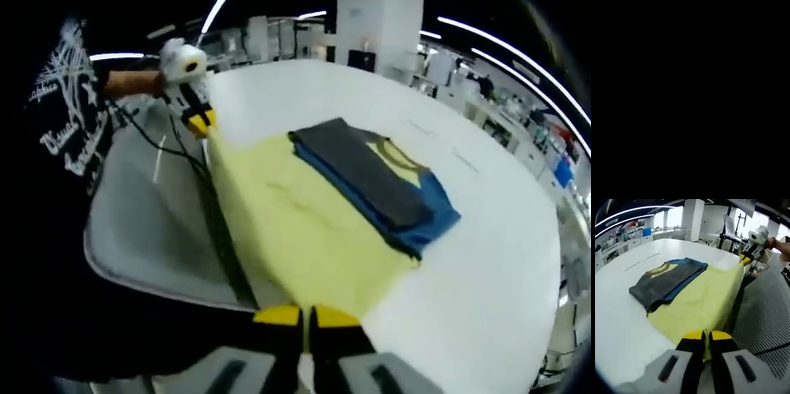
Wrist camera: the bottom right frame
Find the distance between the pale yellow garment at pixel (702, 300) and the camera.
24.5 centimeters.
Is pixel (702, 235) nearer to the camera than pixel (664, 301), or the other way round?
Pixel (664, 301).
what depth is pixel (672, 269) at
36.4 centimeters.
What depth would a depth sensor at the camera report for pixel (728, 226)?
61.2 centimeters.
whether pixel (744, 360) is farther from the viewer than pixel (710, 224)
No.
